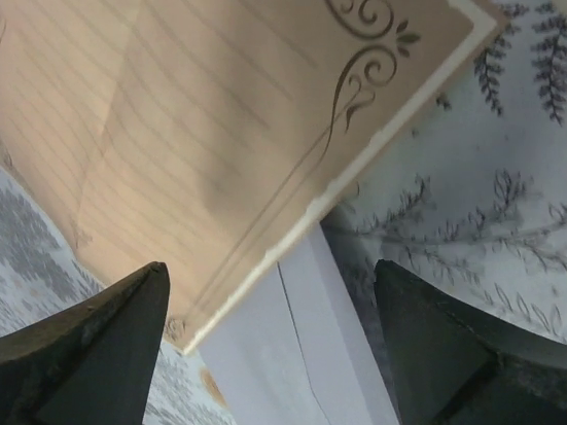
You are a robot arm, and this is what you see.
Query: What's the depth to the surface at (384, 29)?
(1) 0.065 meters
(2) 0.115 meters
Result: (2) 0.115 meters
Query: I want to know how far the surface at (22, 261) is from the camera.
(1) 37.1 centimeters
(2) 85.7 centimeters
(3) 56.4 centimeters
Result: (1) 37.1 centimeters
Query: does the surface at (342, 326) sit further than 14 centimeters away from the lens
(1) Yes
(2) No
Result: (1) Yes
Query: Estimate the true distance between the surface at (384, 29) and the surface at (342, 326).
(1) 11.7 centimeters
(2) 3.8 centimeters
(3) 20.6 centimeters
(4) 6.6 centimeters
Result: (1) 11.7 centimeters
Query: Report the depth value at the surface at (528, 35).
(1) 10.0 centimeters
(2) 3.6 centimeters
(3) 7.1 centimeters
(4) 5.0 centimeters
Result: (1) 10.0 centimeters
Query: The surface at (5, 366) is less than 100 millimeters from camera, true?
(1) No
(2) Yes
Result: (2) Yes
